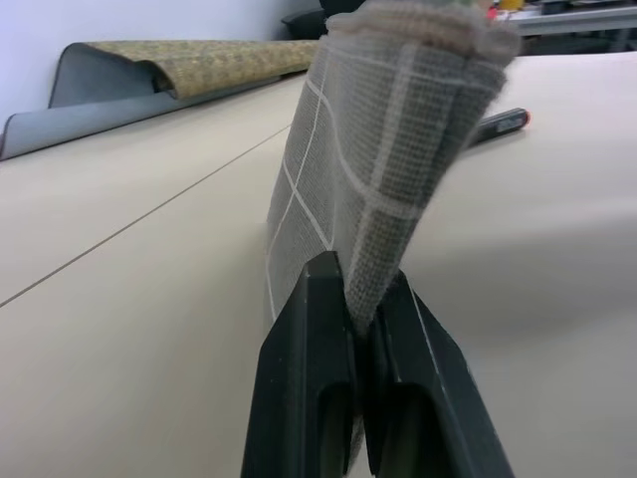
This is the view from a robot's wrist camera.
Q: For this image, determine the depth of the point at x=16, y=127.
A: 476 mm.
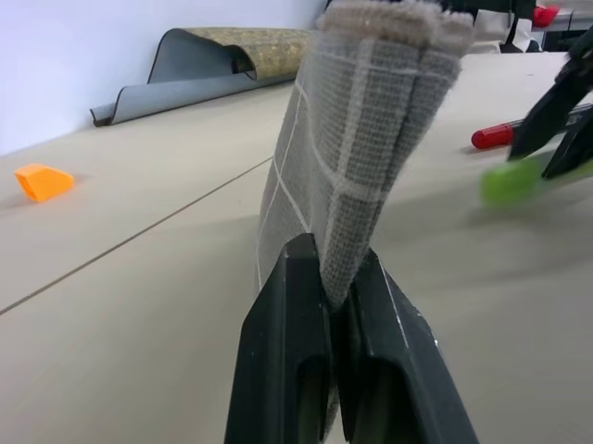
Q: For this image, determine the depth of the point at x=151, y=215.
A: 281 mm.
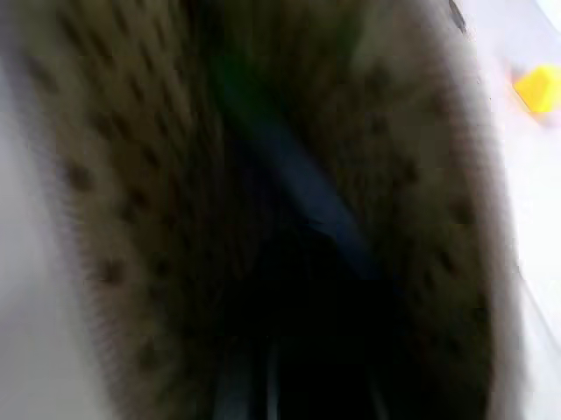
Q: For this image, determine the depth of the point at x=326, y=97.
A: 80 mm.
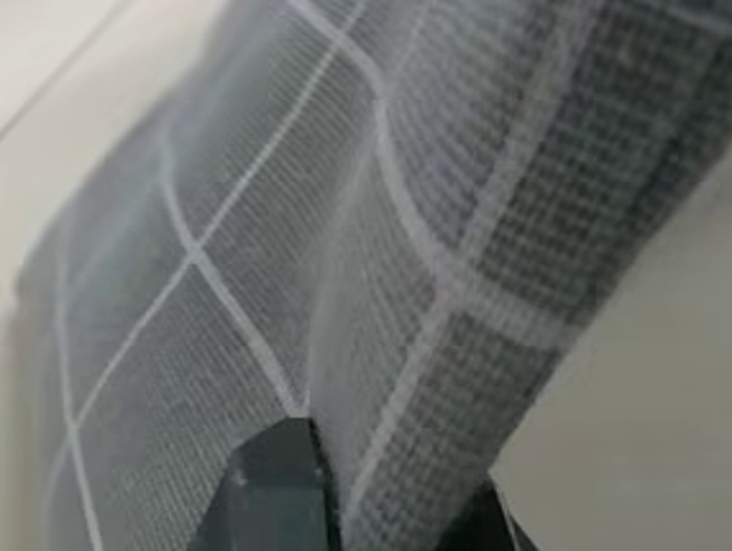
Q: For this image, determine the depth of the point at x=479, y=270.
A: 62 mm.
